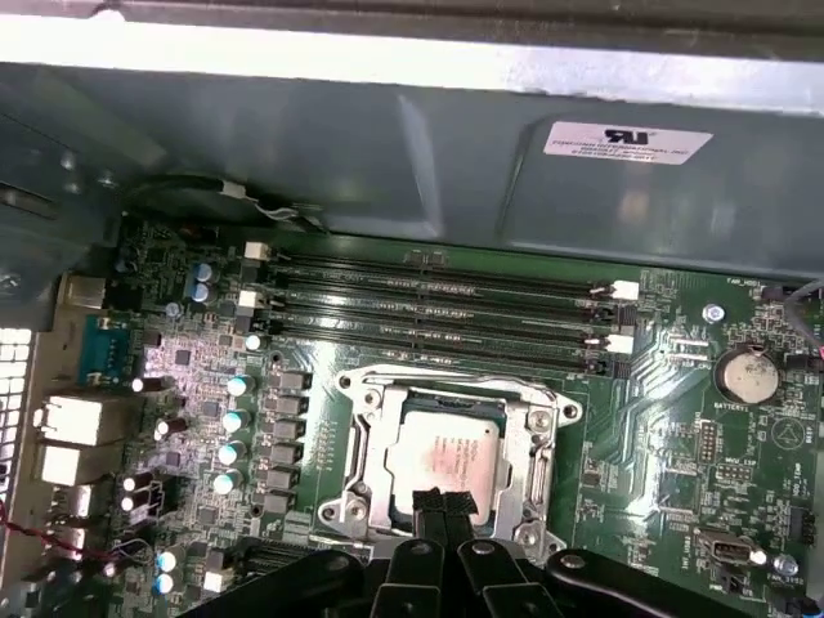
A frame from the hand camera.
How wide must the gripper open to fit around the round coin battery at [746, 374]? Round it. 2 cm
Distance between the cpu cover at [528, 426] and the green circuit board at [670, 426] please
Round it. 6 cm
